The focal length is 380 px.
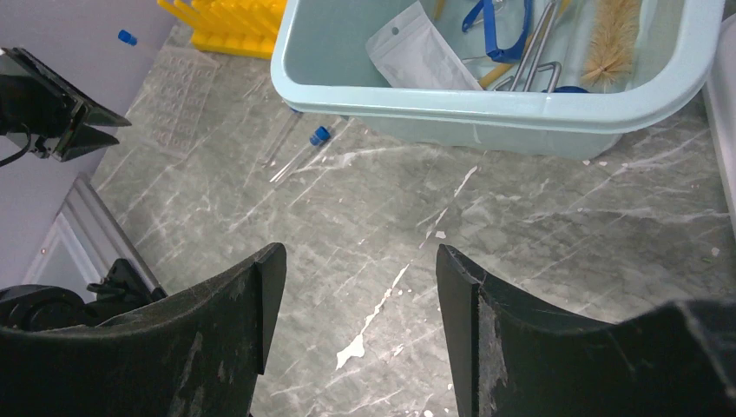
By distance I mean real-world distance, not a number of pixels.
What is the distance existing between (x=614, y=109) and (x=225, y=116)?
0.429 metres

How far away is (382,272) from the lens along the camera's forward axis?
33.2cm

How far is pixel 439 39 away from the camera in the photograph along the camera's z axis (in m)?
0.306

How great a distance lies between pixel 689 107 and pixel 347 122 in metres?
0.271

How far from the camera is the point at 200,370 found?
77 mm

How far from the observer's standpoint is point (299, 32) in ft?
0.766

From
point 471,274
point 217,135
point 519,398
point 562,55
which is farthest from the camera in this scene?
point 217,135

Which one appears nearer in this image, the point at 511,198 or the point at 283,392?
the point at 511,198

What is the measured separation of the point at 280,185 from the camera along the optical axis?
0.402 metres

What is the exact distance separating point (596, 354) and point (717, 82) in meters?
0.289

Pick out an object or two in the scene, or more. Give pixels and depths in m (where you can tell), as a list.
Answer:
- white pouch (417,52): 0.304 m
- clear tube rack (178,95)
- yellow tube rack (230,26): 0.449 m
- brush (612,43): 0.229 m
- teal bin (486,109): 0.165 m

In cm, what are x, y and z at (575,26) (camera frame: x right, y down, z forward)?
(15.6, -14.0, 29.0)

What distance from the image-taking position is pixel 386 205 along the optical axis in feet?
1.121

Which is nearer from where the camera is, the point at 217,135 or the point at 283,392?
the point at 283,392

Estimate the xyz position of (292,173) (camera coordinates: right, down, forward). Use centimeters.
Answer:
(-8.6, -3.5, 39.8)

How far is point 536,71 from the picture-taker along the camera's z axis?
0.265m

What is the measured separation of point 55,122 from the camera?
1.277 ft

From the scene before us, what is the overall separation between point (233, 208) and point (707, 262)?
419mm
